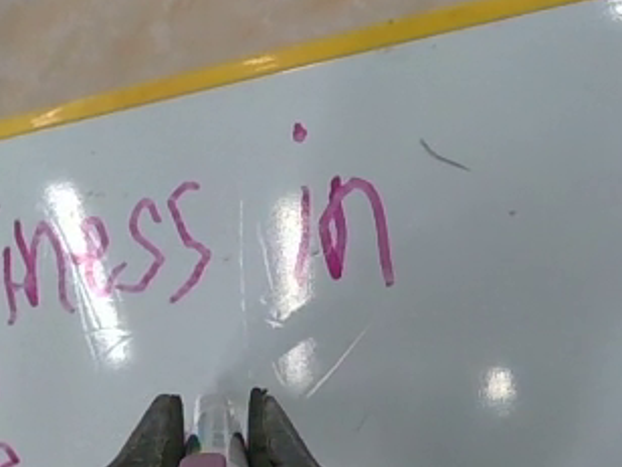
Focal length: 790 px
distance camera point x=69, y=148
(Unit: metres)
It's roughly 0.224 m from the lens.
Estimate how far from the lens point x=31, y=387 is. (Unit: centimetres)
It's 24.3 cm away.
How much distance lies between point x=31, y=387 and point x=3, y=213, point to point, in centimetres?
Roughly 5.6 cm in a straight line.
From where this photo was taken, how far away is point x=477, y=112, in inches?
Around 7.5 in.
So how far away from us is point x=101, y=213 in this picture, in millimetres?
Approximately 225 mm.
